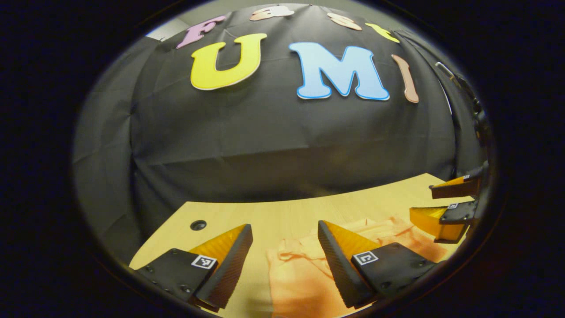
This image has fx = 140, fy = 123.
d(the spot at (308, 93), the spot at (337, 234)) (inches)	18.7
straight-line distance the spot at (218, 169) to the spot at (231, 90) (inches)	13.5
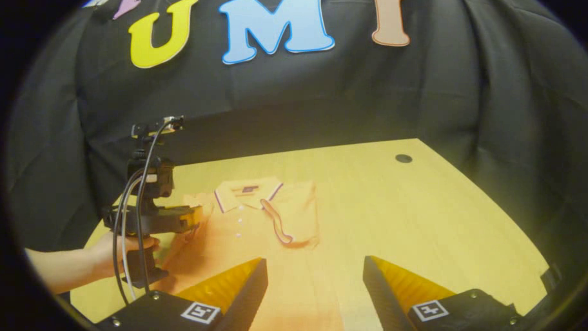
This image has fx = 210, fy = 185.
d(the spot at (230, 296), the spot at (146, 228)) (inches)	7.7
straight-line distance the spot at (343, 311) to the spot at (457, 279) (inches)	7.6
